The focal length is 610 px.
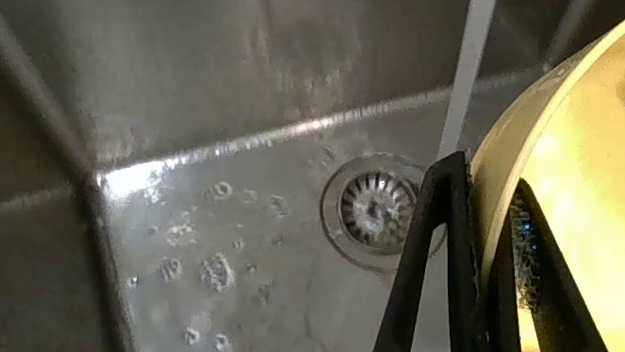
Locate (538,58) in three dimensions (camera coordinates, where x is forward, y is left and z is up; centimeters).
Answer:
(55.2, -21.1, 11.1)

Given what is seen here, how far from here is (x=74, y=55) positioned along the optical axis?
422mm

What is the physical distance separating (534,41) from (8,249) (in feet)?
1.42

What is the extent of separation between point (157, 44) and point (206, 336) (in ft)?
0.69

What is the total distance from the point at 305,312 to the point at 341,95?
0.19 m

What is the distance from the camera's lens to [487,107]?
1.811 ft

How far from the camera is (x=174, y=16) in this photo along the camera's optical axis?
1.363ft

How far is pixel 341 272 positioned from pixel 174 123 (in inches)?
6.86

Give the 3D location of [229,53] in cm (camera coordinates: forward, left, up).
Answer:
(45.3, 5.7, 8.6)

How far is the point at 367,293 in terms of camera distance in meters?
0.48

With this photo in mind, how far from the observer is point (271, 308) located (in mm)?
476

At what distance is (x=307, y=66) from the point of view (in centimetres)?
48.9

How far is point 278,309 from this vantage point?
0.48 m

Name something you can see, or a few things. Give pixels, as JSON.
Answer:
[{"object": "running water", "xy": [481, 15]}]

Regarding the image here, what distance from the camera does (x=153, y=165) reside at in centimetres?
53.1
